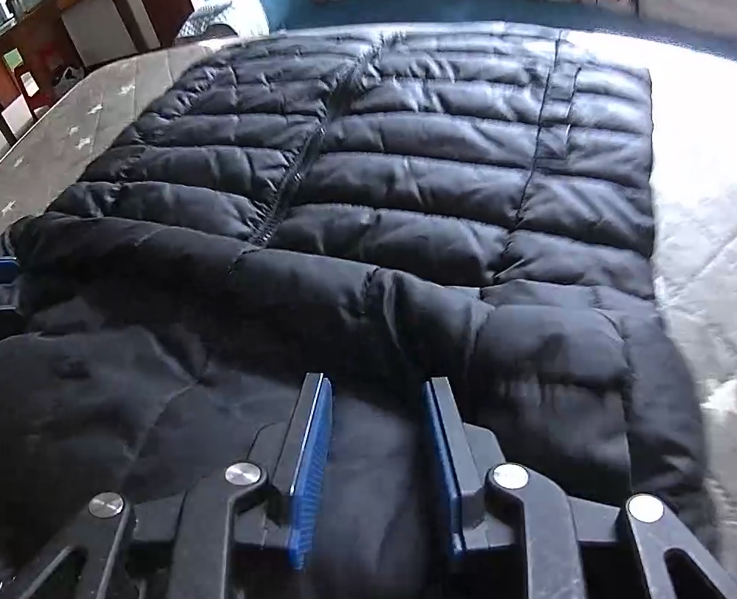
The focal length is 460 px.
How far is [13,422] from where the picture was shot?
13.9 centimetres

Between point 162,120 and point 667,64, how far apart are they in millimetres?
472

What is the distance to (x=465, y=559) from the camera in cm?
6.5

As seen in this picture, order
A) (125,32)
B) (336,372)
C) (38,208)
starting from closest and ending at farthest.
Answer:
(336,372) → (38,208) → (125,32)

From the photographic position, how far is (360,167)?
0.255 m

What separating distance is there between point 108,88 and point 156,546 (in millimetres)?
720

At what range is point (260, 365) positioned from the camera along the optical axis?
18.1 centimetres

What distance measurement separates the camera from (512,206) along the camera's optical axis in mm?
217

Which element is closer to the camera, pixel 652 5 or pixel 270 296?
pixel 270 296

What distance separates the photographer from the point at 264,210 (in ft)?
0.829

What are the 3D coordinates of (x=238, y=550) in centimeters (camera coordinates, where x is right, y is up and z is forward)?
(-2.1, -4.2, 6.6)

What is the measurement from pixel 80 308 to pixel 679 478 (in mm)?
270

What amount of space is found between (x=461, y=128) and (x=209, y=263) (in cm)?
16.7

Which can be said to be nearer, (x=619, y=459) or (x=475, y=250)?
(x=619, y=459)

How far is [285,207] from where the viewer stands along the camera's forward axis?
253mm

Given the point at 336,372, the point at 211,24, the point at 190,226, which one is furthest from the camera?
the point at 211,24

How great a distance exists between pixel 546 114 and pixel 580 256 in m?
0.117

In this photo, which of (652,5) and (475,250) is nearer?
(475,250)

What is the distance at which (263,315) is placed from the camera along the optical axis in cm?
18.7

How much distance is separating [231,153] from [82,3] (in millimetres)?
2847

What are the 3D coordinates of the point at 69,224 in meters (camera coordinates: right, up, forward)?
(-0.174, 0.041, 0.223)

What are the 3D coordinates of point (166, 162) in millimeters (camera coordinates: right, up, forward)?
(-142, 94, 289)

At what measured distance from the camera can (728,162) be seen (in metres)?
0.246
